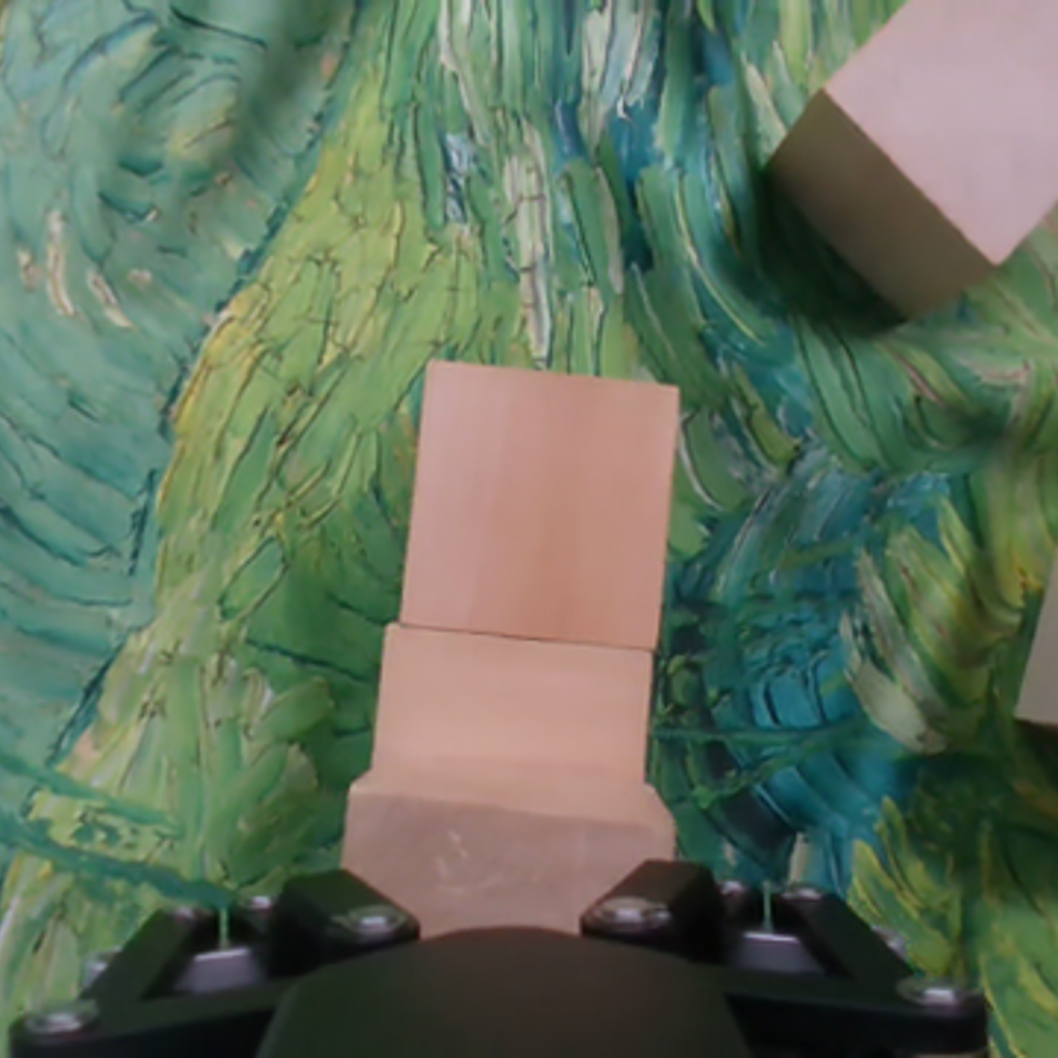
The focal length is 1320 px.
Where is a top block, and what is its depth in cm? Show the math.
Pixel: (545, 445)
Edges: (528, 635), (554, 375)
Size in pixels = sqrt((554 - 528)^2 + (635 - 375)^2) = 261 px
True size ≈ 5.9 cm
Distance from the camera = focal length * true size / size in pixels = 1320 * 5.9 / 261 = 29.8 cm
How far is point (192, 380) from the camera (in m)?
0.348
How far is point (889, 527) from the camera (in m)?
0.352
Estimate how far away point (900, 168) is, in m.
0.305
